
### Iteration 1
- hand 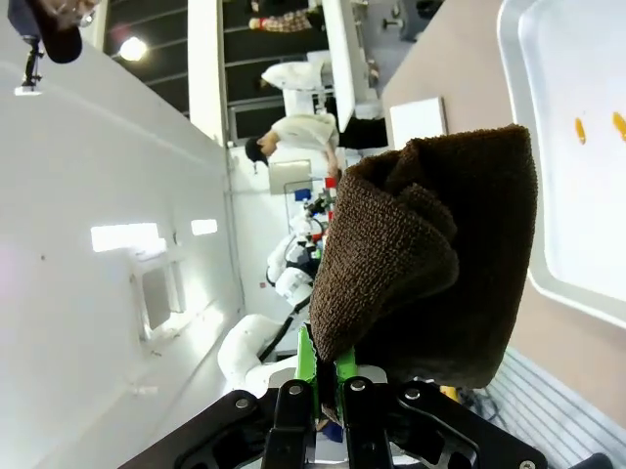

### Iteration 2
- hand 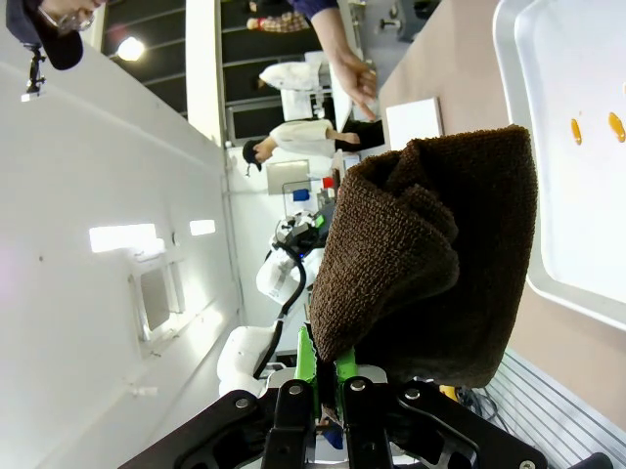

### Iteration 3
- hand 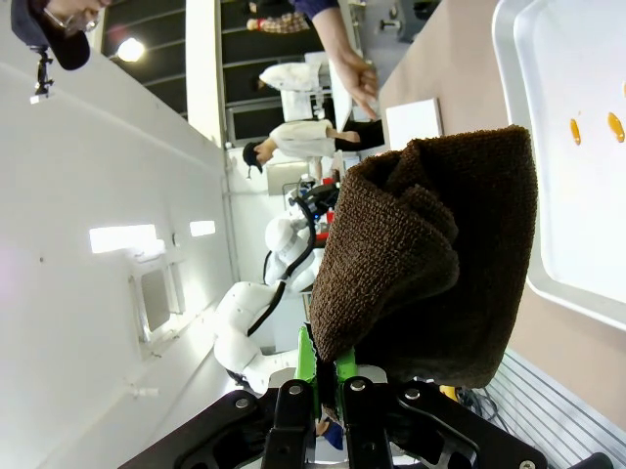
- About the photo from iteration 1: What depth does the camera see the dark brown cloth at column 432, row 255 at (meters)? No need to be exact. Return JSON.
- {"result_m": 0.1}
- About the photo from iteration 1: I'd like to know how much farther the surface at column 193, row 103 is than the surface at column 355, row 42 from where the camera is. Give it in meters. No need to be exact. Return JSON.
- {"result_m": 4.2}
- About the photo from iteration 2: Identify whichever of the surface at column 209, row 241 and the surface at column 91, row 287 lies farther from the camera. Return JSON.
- {"result": "surface at column 209, row 241"}
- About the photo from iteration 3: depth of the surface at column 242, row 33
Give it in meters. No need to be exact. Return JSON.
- {"result_m": 5.8}
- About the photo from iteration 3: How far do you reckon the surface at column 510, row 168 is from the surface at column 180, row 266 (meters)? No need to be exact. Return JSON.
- {"result_m": 4.0}
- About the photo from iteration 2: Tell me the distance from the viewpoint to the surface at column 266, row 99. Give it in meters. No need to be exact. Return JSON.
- {"result_m": 6.2}
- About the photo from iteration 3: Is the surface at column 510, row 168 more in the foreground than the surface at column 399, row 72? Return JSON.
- {"result": true}
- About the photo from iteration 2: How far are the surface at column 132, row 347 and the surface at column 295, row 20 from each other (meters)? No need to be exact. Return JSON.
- {"result_m": 4.8}
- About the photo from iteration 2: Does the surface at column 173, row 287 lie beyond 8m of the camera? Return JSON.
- {"result": false}
